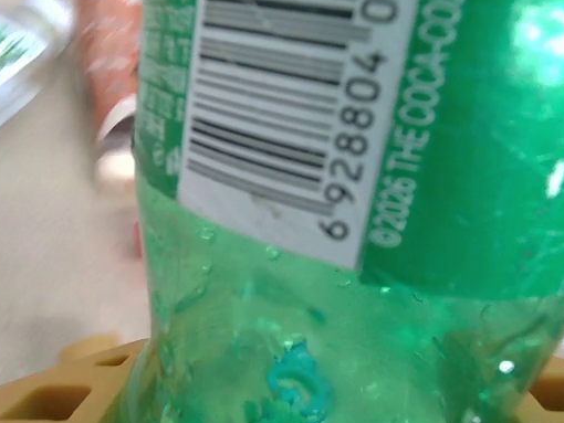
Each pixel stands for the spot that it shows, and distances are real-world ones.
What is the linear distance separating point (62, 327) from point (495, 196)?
0.27 metres

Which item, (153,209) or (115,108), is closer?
(153,209)

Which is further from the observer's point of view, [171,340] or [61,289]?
[61,289]

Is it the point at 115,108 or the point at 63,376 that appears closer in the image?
the point at 63,376

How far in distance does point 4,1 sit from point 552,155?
417 millimetres

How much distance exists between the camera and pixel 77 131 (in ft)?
1.04

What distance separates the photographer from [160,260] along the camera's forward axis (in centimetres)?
6.7

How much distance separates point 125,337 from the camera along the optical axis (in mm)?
268

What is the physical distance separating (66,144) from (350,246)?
307mm

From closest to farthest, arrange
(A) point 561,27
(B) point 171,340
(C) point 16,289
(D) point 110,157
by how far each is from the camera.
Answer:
(A) point 561,27 → (B) point 171,340 → (C) point 16,289 → (D) point 110,157

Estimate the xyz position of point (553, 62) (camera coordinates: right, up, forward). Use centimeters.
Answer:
(2.9, 1.6, 4.4)

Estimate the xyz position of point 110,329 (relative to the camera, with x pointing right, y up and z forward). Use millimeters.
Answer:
(-104, -72, 266)

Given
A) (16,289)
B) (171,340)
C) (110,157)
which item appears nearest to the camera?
(171,340)

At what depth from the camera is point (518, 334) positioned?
0.06m

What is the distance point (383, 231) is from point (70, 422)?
0.05 meters

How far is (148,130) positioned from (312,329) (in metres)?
0.04

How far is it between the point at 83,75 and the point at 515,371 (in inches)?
12.64

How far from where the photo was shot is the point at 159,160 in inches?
2.47

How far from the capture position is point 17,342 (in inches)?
9.56

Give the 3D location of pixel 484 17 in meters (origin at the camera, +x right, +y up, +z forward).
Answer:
(0.021, 0.020, 0.042)

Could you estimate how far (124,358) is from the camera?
83 millimetres

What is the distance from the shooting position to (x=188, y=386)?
2.46 inches

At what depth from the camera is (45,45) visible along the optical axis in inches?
11.56
